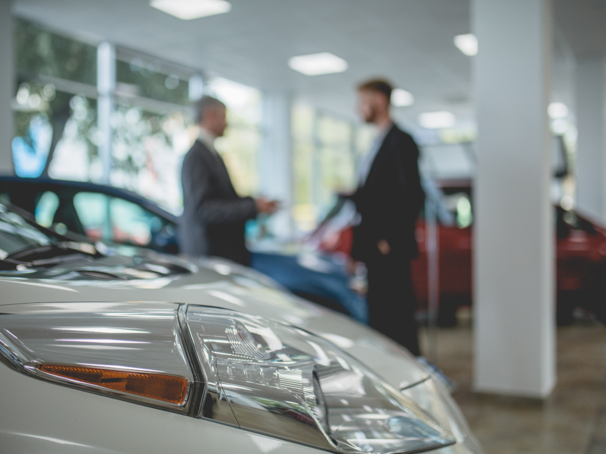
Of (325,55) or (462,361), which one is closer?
(462,361)

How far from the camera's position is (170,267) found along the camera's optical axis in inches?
63.6

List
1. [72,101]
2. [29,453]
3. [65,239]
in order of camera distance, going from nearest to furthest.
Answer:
1. [29,453]
2. [65,239]
3. [72,101]

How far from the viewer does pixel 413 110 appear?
1373 centimetres

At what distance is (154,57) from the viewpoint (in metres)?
9.19

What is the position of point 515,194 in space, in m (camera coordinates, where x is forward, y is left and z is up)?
(3.23, -1.23, 0.19)

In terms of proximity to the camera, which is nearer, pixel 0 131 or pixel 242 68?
pixel 0 131

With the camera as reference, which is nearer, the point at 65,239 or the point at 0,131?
the point at 65,239

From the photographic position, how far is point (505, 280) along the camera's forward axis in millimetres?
3264

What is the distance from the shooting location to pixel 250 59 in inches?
368

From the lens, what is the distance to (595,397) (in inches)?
129

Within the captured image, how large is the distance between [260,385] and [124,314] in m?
0.29

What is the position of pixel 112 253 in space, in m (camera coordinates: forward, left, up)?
(1.76, 0.60, -0.08)

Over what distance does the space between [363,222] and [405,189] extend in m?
0.30

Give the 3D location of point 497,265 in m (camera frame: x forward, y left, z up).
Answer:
(3.28, -1.14, -0.22)

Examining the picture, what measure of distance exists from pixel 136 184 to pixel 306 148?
6039 millimetres

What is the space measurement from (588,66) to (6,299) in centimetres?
982

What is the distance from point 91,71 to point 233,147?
3.62 meters

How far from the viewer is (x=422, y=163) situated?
18.5 ft

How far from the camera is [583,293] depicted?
218 inches

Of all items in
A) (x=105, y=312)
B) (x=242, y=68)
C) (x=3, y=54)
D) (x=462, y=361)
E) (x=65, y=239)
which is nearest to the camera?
(x=105, y=312)

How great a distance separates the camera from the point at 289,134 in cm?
1241

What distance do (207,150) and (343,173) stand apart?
1402 cm
